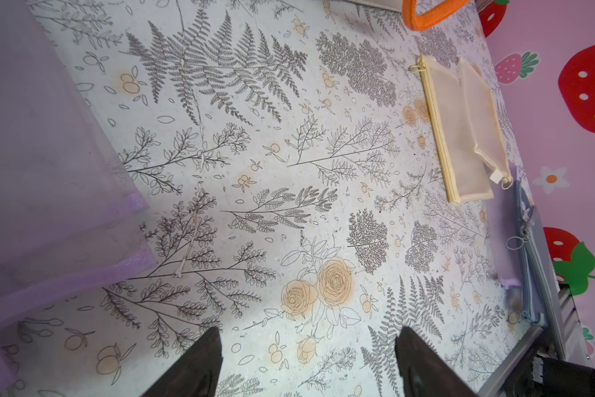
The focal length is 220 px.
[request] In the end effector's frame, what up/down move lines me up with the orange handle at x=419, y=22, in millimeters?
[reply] Up: 143 millimeters.
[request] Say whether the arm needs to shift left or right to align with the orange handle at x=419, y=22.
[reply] Right.
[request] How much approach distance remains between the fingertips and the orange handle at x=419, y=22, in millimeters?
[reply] Roughly 225 millimeters.
